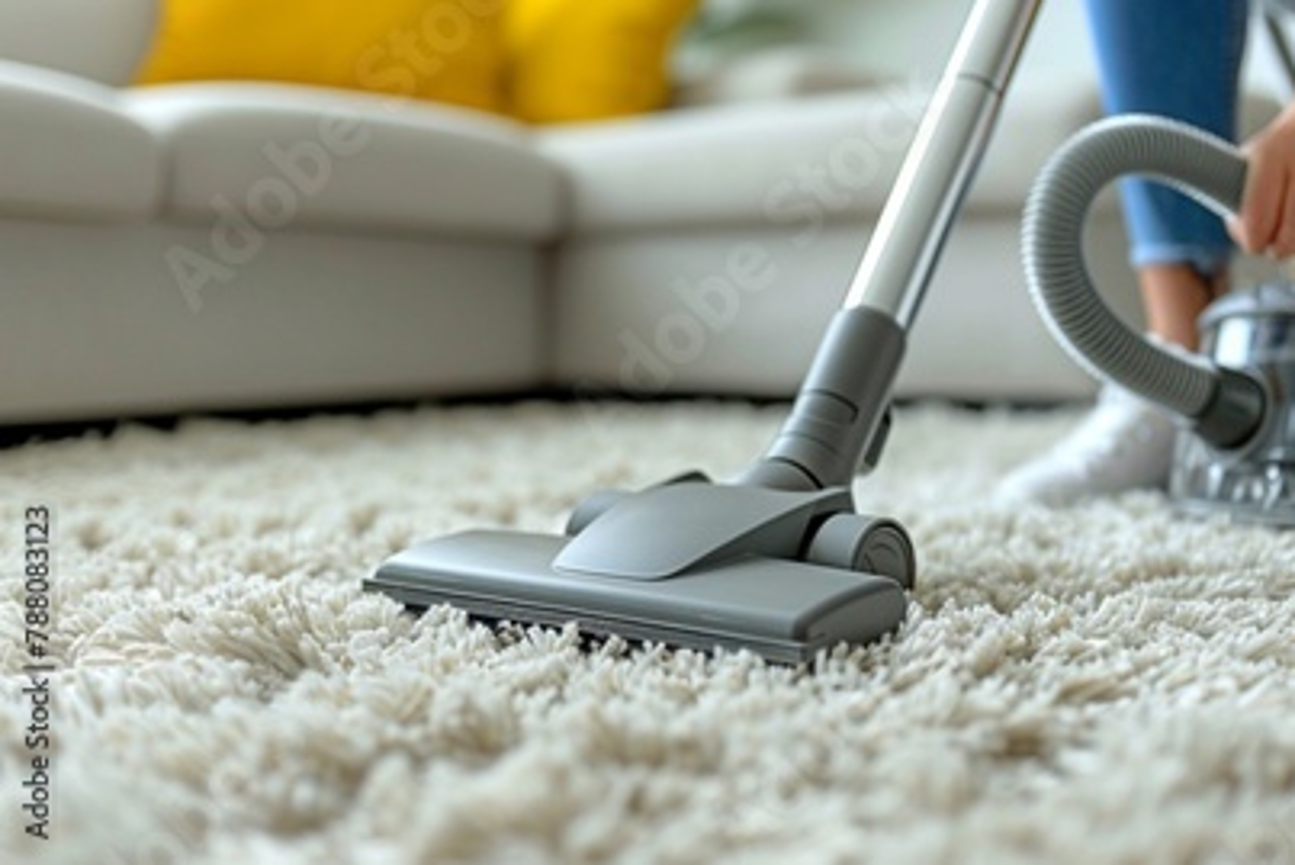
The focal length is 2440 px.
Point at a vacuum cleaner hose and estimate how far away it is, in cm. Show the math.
Position in the image: (1090, 313)
Edge pixels: (1052, 159), (1264, 413)
Size in the image = sqrt((1264 - 1052)^2 + (413 - 159)^2) = 331 px
True size: about 24.9 cm
Distance from the camera = focal length * true size / size in the image = 2440 * 24.9 / 331 = 183.6 cm
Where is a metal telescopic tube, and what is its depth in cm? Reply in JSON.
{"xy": [975, 78], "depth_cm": 184.5}
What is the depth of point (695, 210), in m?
3.073
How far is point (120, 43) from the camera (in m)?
3.134
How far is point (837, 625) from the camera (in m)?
1.524
